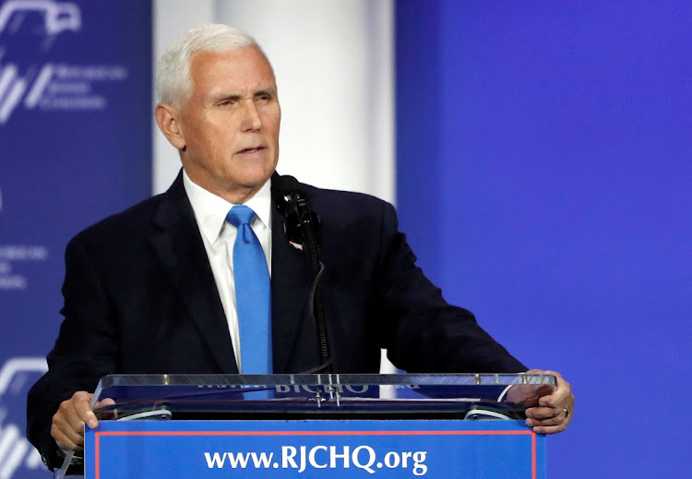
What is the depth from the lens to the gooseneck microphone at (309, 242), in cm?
1251.0
